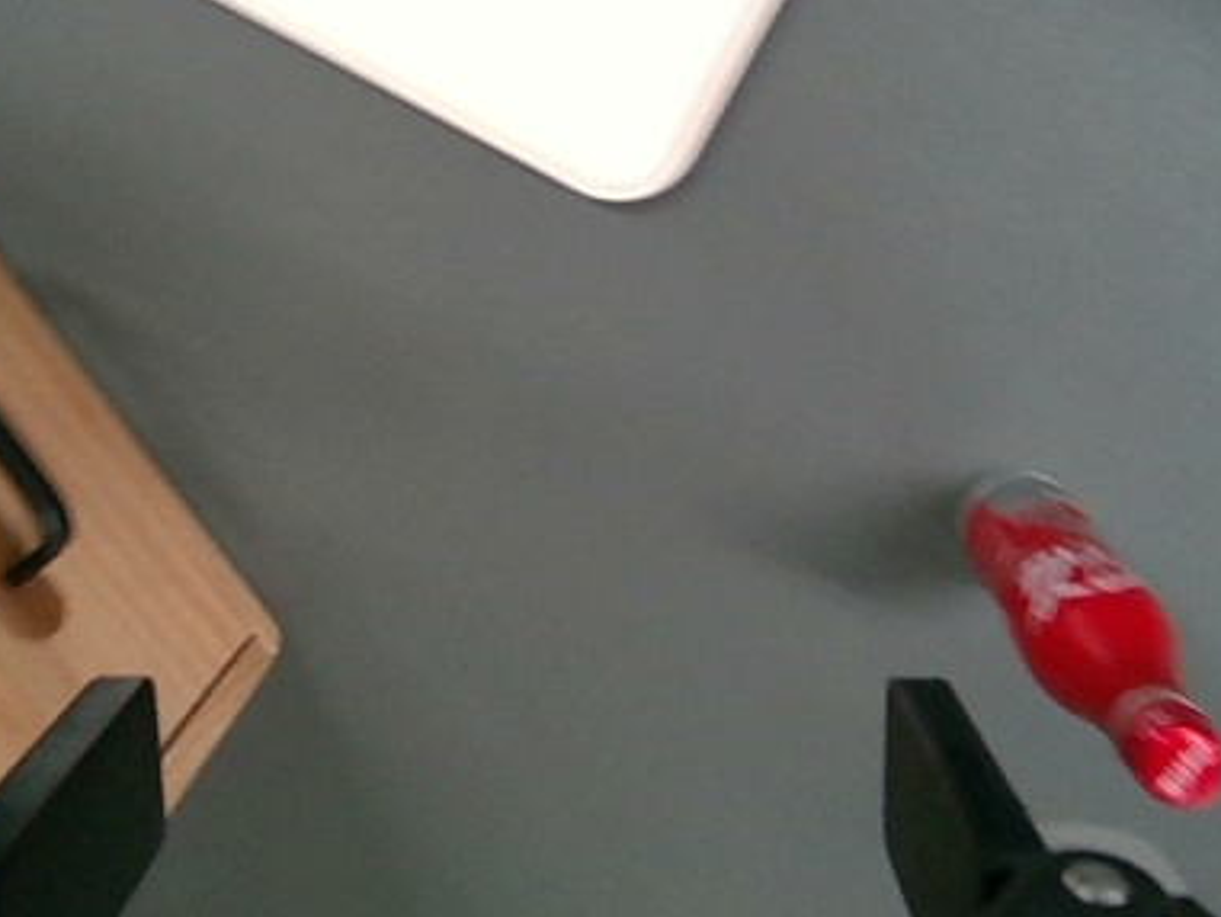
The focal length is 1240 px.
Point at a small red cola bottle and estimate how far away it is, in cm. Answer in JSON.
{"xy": [1094, 633], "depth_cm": 41.9}
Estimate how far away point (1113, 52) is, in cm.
50.9
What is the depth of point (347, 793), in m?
0.603
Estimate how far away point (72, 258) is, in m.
0.560
